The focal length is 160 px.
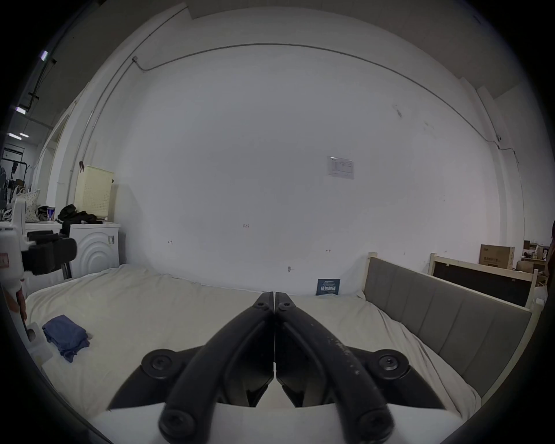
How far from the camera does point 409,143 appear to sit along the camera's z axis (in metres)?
1.165

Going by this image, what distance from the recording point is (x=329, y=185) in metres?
1.169

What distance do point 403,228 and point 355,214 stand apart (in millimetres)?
501

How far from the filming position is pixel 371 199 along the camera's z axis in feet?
3.818

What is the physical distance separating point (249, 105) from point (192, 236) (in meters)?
1.206

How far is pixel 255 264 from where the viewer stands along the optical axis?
115.8cm

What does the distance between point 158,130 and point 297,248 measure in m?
1.726

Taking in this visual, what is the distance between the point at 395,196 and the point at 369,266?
646 mm

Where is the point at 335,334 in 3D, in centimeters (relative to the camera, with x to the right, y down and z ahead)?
(26.1, 50.5, 60.1)

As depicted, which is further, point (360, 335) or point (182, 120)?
point (182, 120)

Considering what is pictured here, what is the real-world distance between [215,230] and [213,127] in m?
0.865

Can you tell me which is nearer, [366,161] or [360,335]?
[360,335]

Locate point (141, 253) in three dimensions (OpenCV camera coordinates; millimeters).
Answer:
(-1262, 286, 1169)

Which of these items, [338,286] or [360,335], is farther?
[338,286]

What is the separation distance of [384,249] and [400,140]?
3.476 feet

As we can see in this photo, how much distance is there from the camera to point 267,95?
1.179m

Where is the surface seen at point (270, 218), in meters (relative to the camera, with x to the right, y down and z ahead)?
(-0.047, -0.030, 1.167)

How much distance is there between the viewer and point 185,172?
117.9 cm

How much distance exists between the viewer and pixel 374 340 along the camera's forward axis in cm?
51.2

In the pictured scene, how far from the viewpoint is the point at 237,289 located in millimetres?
1090

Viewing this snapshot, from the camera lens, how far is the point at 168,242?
1.168 meters
